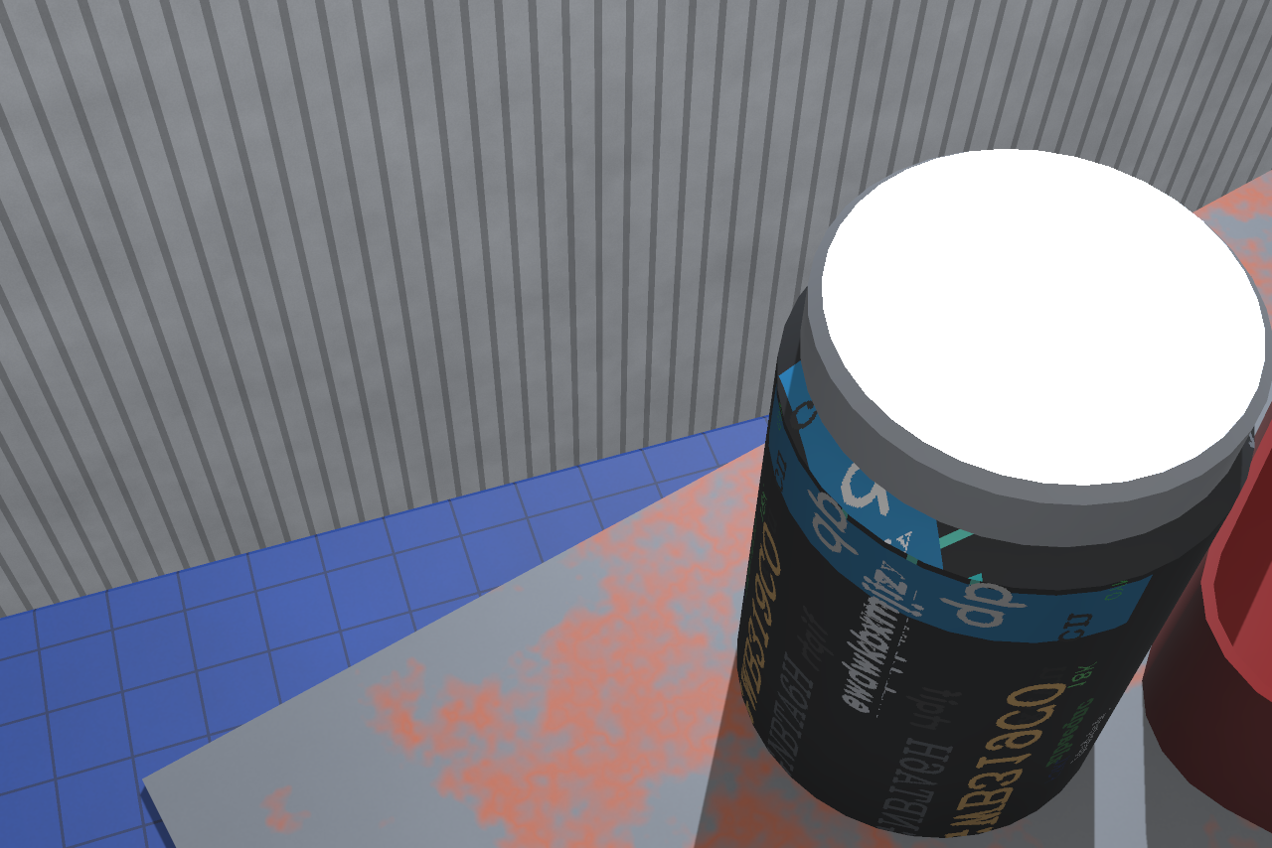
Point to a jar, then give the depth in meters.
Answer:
[989,480], 0.220 meters

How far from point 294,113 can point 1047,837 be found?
52.4 cm

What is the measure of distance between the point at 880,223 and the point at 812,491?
1.70 inches

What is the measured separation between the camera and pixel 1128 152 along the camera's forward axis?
0.953 m

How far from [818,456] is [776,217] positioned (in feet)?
2.180

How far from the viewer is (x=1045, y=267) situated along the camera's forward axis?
24.2 centimetres

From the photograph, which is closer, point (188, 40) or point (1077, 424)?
point (1077, 424)

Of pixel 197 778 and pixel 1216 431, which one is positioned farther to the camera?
pixel 197 778

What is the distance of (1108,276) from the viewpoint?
241 millimetres

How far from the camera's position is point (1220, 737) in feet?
1.003

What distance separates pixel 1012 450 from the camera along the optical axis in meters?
0.222

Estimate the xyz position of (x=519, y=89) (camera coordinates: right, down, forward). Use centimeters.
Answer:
(-5.6, -16.0, 75.6)

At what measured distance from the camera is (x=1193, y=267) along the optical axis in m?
0.243

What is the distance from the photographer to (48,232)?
73.1cm

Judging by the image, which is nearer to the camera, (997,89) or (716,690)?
(716,690)

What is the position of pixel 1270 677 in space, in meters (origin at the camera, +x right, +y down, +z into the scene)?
(0.134, 0.054, 0.334)

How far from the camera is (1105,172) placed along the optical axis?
25.4 cm

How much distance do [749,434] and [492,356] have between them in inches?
21.46
